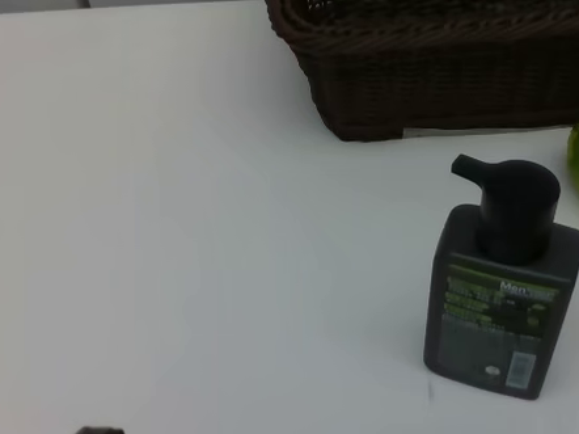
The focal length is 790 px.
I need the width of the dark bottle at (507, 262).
Best guess: 2.4 inches.
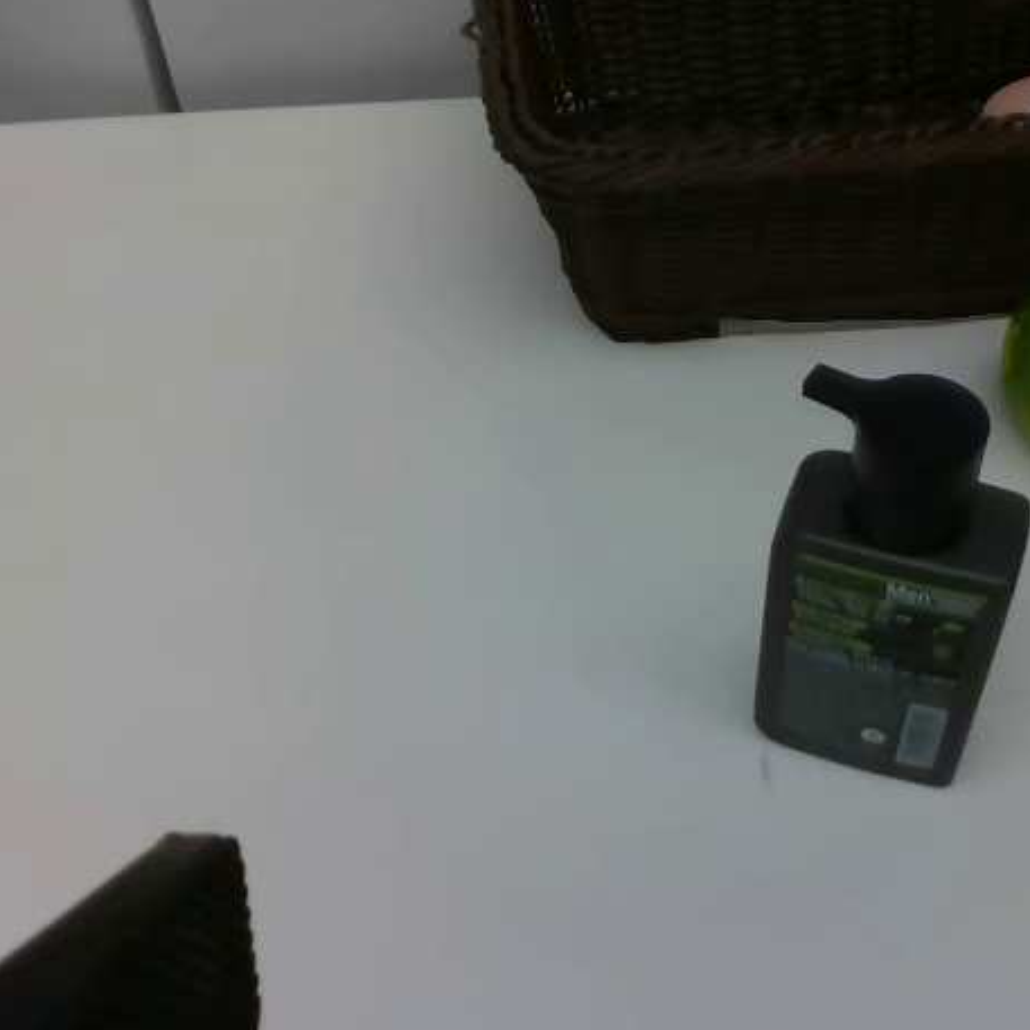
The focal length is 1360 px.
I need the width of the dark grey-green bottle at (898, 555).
Best guess: 2.4 inches.
